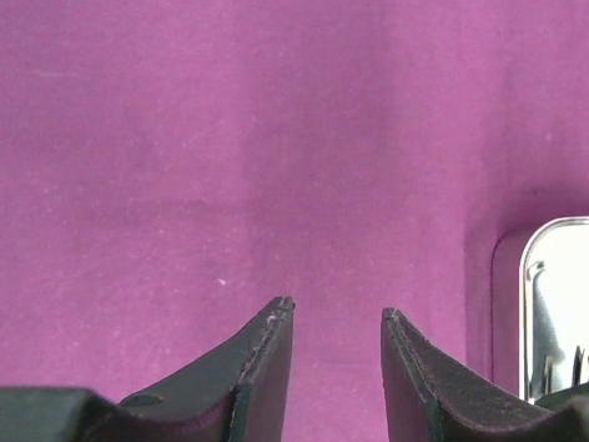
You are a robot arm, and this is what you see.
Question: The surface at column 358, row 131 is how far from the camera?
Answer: 28.9 centimetres

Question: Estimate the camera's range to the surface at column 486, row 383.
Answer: 8.3 centimetres

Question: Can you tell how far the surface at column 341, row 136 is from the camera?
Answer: 28.7 centimetres

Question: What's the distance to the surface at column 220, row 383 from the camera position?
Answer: 8.3 centimetres

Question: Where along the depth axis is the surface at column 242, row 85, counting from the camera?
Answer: 27.9 centimetres

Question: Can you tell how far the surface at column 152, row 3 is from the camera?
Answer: 27.2 centimetres

